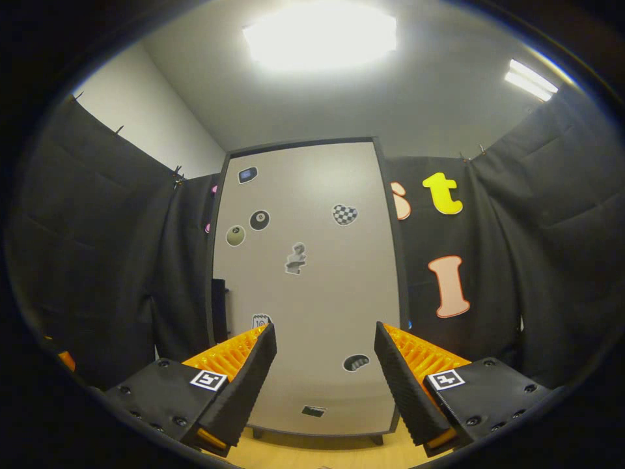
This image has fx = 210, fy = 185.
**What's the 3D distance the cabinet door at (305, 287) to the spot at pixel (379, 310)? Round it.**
5 inches

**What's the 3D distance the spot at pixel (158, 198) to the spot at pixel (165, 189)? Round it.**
5 inches

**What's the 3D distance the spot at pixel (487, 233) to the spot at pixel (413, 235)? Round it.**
15 inches

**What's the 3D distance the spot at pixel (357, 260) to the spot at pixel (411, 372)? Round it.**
11 inches

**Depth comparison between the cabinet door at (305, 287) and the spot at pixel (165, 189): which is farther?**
The spot at pixel (165, 189)

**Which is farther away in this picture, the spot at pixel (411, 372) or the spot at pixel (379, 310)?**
The spot at pixel (379, 310)

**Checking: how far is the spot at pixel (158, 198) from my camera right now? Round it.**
47 inches

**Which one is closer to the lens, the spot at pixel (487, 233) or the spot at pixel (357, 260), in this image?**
The spot at pixel (357, 260)

